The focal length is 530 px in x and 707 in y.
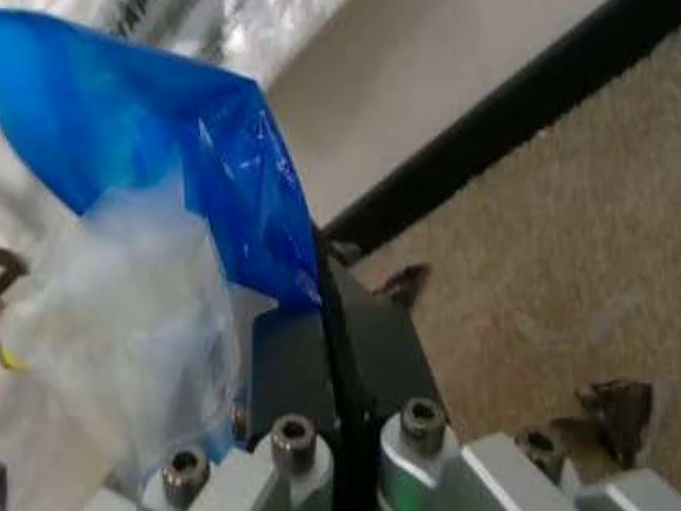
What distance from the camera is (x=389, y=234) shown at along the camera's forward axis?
1.922ft

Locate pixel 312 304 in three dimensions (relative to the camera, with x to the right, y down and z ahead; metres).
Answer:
(-0.007, 0.009, 0.129)

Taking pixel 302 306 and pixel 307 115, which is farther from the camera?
pixel 307 115

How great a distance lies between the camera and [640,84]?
0.46 meters

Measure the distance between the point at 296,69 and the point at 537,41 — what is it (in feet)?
0.68

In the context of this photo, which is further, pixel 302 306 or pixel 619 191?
pixel 619 191

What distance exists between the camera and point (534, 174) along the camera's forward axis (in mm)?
497

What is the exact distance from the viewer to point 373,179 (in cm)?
56.2

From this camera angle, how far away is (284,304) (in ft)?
0.42

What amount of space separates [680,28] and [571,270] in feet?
0.56

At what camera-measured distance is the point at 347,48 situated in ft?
1.62

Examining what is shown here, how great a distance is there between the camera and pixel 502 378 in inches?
16.43

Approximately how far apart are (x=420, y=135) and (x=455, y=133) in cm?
3.1

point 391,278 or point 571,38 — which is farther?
point 391,278

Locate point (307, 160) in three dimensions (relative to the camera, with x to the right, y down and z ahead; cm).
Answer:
(-3.5, -7.3, 55.3)

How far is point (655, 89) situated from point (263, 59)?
1.007ft

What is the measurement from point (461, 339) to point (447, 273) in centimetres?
6.5

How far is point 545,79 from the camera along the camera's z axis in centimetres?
49.1

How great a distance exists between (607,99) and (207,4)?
0.34 m

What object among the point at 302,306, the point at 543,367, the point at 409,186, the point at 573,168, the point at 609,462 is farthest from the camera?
the point at 409,186

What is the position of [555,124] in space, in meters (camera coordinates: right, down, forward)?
(0.187, -0.086, 0.508)

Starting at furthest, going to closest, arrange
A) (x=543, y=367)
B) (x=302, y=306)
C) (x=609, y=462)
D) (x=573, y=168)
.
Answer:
1. (x=573, y=168)
2. (x=543, y=367)
3. (x=609, y=462)
4. (x=302, y=306)

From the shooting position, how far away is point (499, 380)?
1.373 ft
